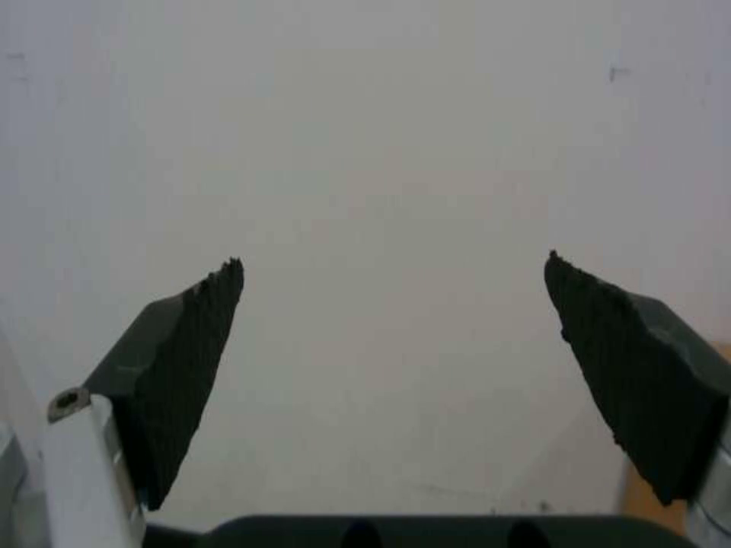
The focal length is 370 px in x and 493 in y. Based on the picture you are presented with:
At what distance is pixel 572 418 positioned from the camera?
54.9 cm

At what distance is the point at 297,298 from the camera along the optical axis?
0.573 meters

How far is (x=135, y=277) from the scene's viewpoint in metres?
0.609

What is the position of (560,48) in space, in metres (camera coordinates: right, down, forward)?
(0.237, -0.202, 0.446)

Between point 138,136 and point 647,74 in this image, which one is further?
point 138,136

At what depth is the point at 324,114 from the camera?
1.659 ft

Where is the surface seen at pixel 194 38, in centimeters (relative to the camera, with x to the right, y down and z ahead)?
(-23.4, -24.1, 51.0)

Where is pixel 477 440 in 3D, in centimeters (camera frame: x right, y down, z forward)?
(17.8, 19.9, 58.2)

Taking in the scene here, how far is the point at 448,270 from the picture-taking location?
52.7 cm

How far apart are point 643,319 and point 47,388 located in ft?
2.963

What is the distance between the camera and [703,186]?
45.6cm

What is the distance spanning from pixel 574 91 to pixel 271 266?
0.445 m

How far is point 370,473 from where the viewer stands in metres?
0.627

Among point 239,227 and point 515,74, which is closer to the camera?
point 515,74

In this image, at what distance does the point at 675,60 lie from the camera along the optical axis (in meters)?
0.431

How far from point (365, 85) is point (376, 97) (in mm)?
19

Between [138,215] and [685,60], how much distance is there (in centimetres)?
75.3

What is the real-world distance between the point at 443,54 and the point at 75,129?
1.815ft

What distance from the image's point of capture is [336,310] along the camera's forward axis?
0.568 meters

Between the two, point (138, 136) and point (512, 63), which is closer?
point (512, 63)

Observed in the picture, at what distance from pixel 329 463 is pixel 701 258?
1.902 feet
